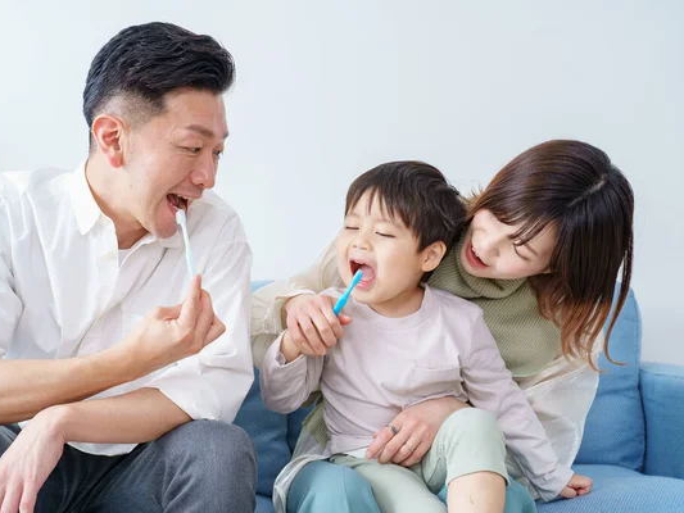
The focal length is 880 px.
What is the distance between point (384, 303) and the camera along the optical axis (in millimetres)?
1577

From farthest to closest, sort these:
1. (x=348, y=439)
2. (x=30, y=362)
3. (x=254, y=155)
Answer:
(x=254, y=155)
(x=348, y=439)
(x=30, y=362)

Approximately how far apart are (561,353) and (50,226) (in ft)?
3.22

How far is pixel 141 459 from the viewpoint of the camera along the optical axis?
1.32 metres

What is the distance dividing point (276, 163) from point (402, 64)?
39 centimetres

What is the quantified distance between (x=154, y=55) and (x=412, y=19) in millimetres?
935

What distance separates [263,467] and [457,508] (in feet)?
1.92

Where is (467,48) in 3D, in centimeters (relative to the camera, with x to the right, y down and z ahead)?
(31, -51, 215)

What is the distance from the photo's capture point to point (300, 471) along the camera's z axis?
1.47m

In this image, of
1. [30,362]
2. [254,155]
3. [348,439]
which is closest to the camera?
[30,362]

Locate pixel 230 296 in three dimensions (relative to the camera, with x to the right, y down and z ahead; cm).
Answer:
(-18, 7, 143)

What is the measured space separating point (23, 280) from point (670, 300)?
1.58 m

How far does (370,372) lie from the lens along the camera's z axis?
4.99ft

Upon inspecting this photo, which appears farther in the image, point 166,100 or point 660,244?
point 660,244

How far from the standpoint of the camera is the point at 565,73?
2.16 m

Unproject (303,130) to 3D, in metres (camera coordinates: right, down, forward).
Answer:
(-0.09, -0.31, 2.13)

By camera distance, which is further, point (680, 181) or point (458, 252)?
point (680, 181)

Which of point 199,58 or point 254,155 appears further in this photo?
point 254,155

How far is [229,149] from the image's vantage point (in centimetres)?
212

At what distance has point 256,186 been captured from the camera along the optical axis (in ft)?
6.99

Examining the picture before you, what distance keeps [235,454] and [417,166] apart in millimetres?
632

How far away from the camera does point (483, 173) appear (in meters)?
2.16

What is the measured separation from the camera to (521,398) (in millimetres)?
1596
